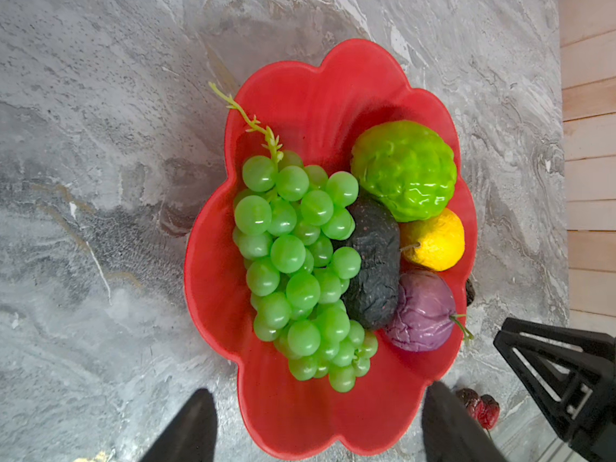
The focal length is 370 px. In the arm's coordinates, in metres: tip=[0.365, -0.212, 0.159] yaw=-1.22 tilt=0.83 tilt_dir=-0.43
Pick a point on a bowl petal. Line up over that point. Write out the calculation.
Bowl petal: pixel (305, 419)
Going straight down, the gripper lands at: (158, 312)
Error right in the image ≈ 0.074 m
Error up in the image ≈ -0.061 m
Image right, in the arm's axes = (cos(yaw), sin(yaw)) = (cos(-1.22), sin(-1.22)) = (0.344, -0.939)
Image up, in the arm's axes = (-sin(yaw), cos(yaw)) = (0.939, 0.344)
Move = error right × image right + error up × image up = 0.074 × (0.344, -0.939) + (-0.061) × (0.939, 0.344) = (-0.032, -0.090) m
Goal = tip + move = (0.365, -0.212) + (-0.032, -0.090) = (0.333, -0.302) m
Distance to move = √((-0.032)² + (-0.090)²) = 0.096 m
Lined up before the move (within 0.02 m)? 0.096 ≥ 0.02, so no
